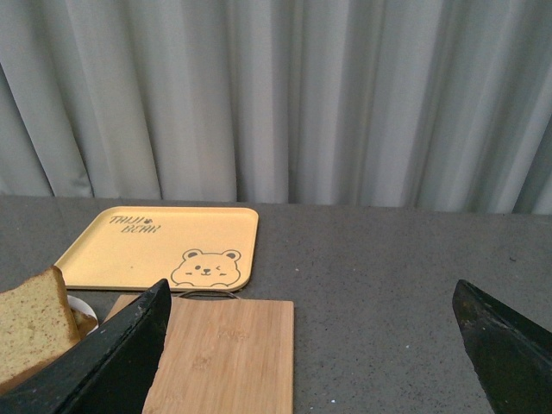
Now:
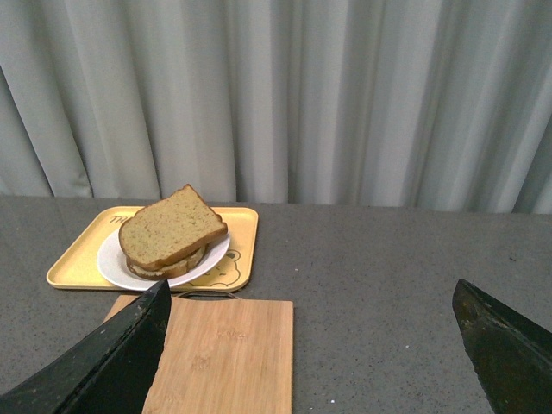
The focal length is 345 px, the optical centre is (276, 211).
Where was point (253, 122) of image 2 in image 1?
[253, 122]
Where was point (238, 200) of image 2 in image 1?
[238, 200]
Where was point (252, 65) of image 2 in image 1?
[252, 66]
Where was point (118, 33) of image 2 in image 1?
[119, 33]
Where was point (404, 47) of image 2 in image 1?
[405, 48]
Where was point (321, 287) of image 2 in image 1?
[321, 287]
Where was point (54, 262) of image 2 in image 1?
[55, 262]
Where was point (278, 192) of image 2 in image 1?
[278, 192]
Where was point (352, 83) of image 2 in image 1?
[352, 83]
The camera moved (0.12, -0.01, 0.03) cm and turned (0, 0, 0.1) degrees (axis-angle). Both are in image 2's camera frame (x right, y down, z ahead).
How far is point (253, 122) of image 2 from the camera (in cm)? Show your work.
Match in image 1: (253, 122)
Lens distortion: small
Corrected for the turn = (253, 122) rotated by (0, 0, -0.1) degrees = (253, 122)
Shift in x = 253 - 253 = 0 px, too small to triangulate
Estimated depth ~ 66.2 cm
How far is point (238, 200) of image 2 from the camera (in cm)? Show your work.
Match in image 1: (238, 200)
Lens distortion: small
Corrected for the turn = (238, 200) rotated by (0, 0, -0.1) degrees = (238, 200)
Shift in x = 238 - 238 = 0 px, too small to triangulate
Estimated depth ~ 76.5 cm
